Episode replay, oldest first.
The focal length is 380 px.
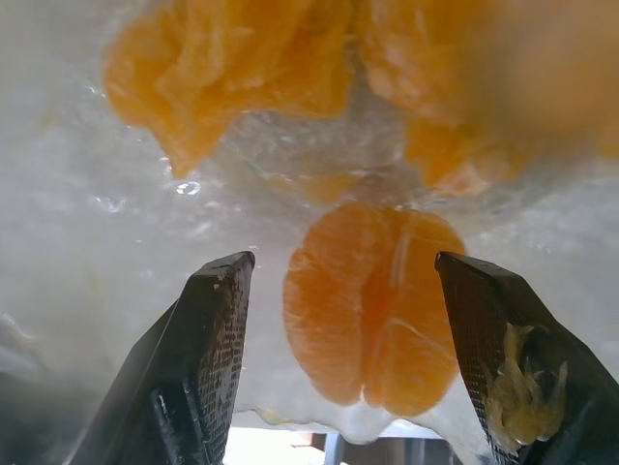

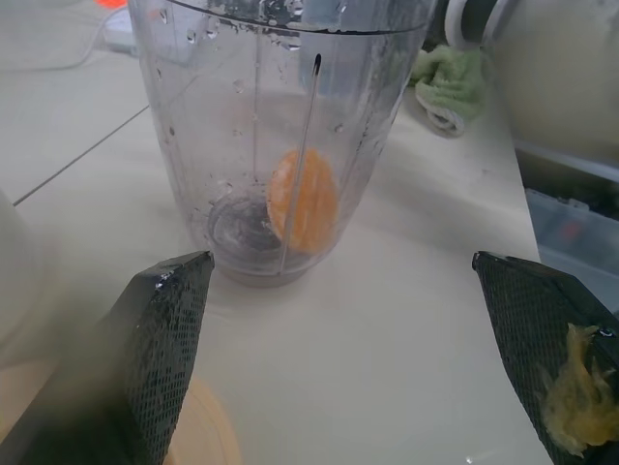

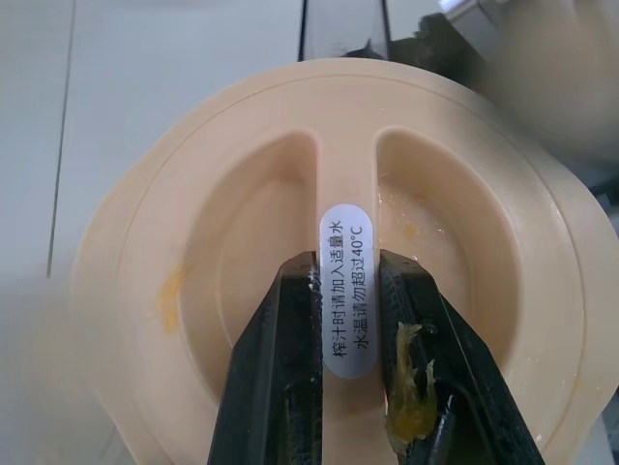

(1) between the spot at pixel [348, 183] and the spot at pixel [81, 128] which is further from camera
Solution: the spot at pixel [81, 128]
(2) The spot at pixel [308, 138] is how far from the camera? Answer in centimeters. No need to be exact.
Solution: 11 centimeters
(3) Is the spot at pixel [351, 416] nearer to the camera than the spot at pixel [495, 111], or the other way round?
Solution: the spot at pixel [351, 416]
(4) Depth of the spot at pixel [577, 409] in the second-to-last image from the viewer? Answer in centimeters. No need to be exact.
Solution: 6 centimeters
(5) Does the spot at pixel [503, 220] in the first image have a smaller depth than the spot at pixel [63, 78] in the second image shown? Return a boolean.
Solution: true
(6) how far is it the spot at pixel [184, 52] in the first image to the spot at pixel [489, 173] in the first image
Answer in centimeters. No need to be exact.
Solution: 7 centimeters
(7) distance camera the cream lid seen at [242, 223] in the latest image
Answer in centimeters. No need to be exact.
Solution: 12 centimeters
